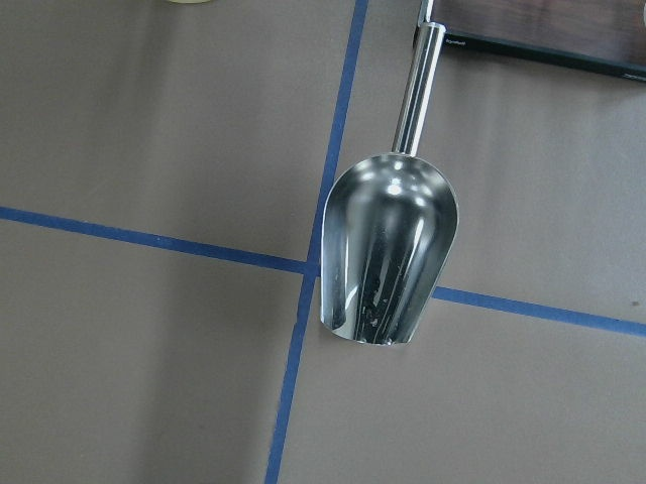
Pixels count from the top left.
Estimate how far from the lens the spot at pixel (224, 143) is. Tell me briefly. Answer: From the viewpoint of this photo, the spot at pixel (224, 143) is 38.2 cm away.
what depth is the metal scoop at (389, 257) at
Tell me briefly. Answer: The metal scoop at (389, 257) sits 34.9 cm from the camera.
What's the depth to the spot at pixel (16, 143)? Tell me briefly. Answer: The distance from the camera to the spot at pixel (16, 143) is 38.5 cm.
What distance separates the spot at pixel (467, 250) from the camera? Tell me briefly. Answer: The camera is separated from the spot at pixel (467, 250) by 37.3 cm.
